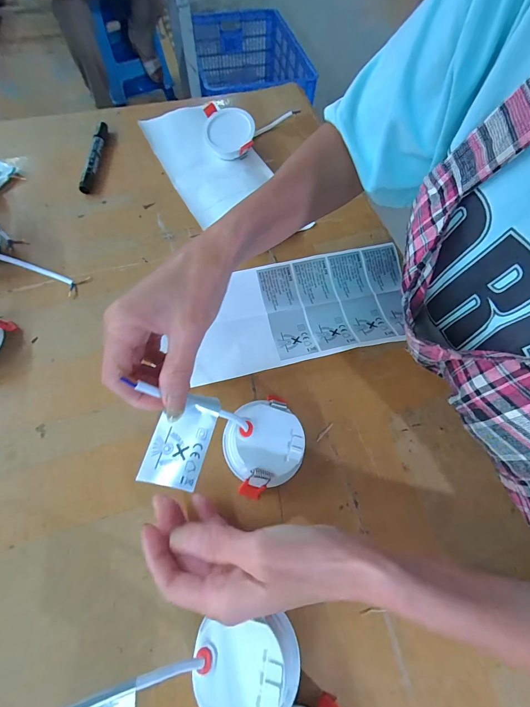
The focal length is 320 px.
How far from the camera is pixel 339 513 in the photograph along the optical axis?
0.272m

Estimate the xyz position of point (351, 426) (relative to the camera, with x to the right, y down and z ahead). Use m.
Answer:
(0.081, 0.068, 0.303)

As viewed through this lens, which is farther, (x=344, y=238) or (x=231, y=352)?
(x=344, y=238)

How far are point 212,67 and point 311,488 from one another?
2.305 meters

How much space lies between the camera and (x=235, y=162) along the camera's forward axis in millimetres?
456

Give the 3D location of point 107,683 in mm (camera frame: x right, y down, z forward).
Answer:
(-107, 223, 221)

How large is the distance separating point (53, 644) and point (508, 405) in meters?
0.343

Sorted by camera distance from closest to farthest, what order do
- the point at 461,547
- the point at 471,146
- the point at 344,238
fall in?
the point at 471,146
the point at 461,547
the point at 344,238

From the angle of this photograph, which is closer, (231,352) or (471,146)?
(471,146)

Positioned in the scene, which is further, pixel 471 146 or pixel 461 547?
pixel 461 547

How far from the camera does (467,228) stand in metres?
0.197

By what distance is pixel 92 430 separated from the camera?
296 mm

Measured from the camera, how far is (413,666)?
0.233m

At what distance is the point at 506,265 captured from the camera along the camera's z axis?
0.628ft

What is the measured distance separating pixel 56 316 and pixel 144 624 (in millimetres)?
294

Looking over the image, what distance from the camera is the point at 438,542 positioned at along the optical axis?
26.2 centimetres

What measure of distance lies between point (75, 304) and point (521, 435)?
407 millimetres

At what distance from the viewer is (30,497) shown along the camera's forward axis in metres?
0.271

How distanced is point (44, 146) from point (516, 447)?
0.655m

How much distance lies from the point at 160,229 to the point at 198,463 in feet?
1.005

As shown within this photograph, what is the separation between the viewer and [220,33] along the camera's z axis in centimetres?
162.4

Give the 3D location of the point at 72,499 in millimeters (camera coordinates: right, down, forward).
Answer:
(-161, 122, 271)

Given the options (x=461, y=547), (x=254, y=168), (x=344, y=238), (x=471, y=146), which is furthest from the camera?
(x=254, y=168)
